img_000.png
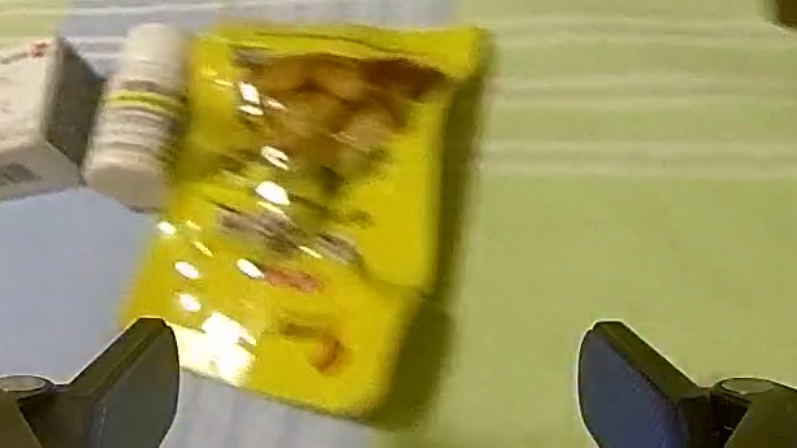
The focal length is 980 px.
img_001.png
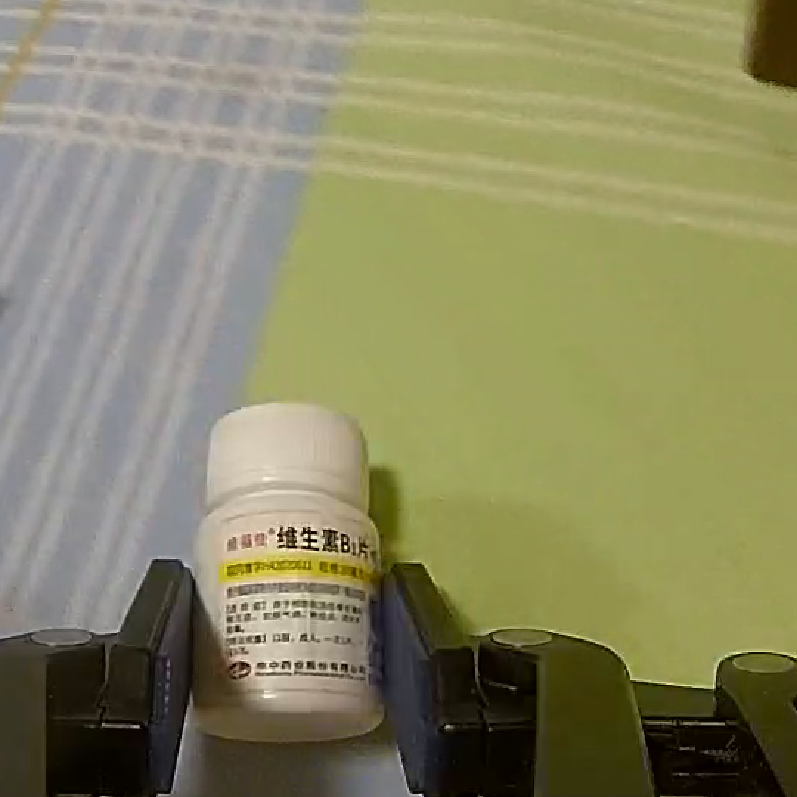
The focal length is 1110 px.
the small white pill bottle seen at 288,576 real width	2.4 cm
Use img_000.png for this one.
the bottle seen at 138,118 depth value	25.6 cm
